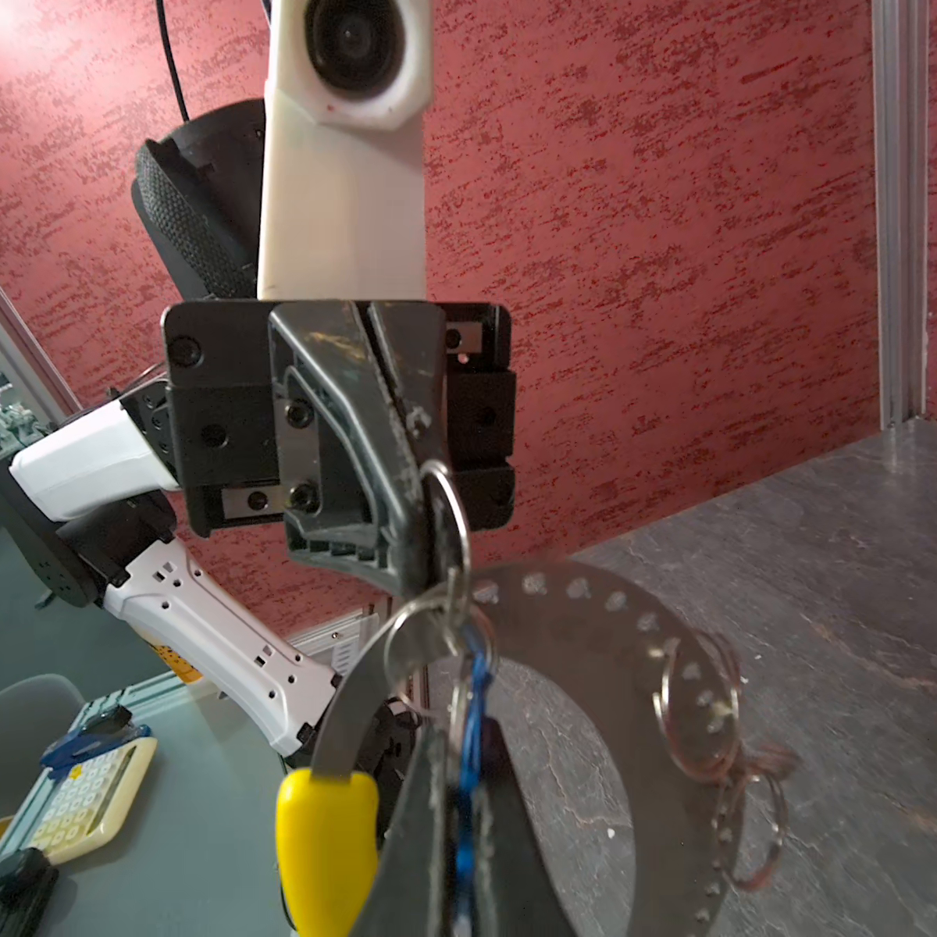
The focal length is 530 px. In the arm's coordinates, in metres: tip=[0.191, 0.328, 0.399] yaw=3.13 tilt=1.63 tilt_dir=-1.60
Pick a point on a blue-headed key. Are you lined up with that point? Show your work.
Blue-headed key: pixel (472, 731)
Spot straight below the gripper: (444, 755)
Offset right in the picture ≈ 0.009 m
Offset up in the picture ≈ -0.006 m, ignoring height (the point only appears above the landing spot because of the viewpoint)
Picture right, in the arm's axes = (cos(yaw), sin(yaw)) = (cos(3.13), sin(3.13)) = (-1.000, 0.012)
Picture up, in the arm's axes = (-sin(yaw), cos(yaw)) = (-0.012, -1.000)
Move = offset right × picture right + offset up × picture up = 0.009 × (-1.000, 0.012) + (-0.006) × (-0.012, -1.000) = (-0.009, 0.006) m
Goal = tip + move = (0.191, 0.328) + (-0.009, 0.006) = (0.182, 0.334) m
Distance to move = √((-0.009)² + 0.006²) = 0.011 m
Lined up (within 0.02 m)? 0.011 < 0.02, so yes
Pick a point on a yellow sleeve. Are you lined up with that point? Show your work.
Yellow sleeve: pixel (327, 844)
Spot straight below the gripper: (444, 755)
Offset right in the picture ≈ -0.021 m
Offset up in the picture ≈ -0.009 m
Picture right, in the arm's axes = (cos(yaw), sin(yaw)) = (cos(3.13), sin(3.13)) = (-1.000, 0.012)
Picture up, in the arm's axes = (-sin(yaw), cos(yaw)) = (-0.012, -1.000)
Move = offset right × picture right + offset up × picture up = -0.021 × (-1.000, 0.012) + (-0.009) × (-0.012, -1.000) = (0.021, 0.009) m
Goal = tip + move = (0.191, 0.328) + (0.021, 0.009) = (0.212, 0.337) m
Distance to move = √(0.021² + 0.009²) = 0.023 m
Lined up (within 0.02 m)? 0.023 ≥ 0.02, so no
